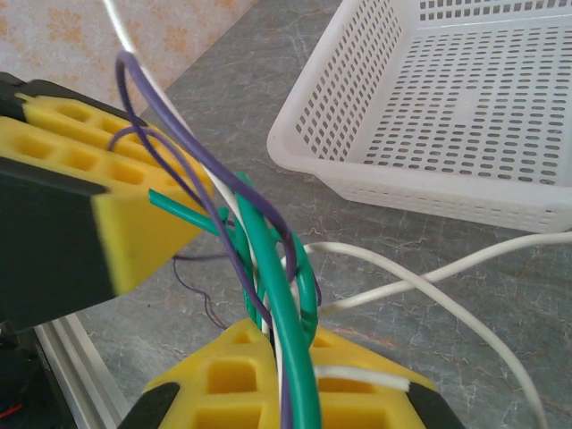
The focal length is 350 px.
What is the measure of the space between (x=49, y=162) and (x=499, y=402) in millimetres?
285

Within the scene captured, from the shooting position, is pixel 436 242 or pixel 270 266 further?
pixel 436 242

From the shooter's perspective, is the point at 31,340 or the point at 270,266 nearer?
the point at 270,266

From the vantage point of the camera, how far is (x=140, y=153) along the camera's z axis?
0.389ft

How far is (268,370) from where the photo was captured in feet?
0.23

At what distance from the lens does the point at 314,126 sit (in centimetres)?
33.0

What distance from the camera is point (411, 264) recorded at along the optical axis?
0.30m

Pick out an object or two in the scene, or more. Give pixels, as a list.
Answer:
- green cable [286, 295]
- purple cable [195, 147]

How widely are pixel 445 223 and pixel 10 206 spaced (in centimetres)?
30.9

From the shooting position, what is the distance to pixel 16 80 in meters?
0.12

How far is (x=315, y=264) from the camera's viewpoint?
337 mm

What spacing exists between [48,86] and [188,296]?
28.3 cm

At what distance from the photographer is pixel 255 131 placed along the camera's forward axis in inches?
18.89

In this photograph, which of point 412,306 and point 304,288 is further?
point 412,306

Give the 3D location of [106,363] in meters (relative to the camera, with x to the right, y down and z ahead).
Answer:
(-0.193, 0.160, 0.365)

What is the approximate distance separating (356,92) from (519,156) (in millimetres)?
172

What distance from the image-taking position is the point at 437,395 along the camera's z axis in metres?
0.06

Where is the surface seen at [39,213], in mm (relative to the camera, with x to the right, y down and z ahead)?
(-60, 0, 84)
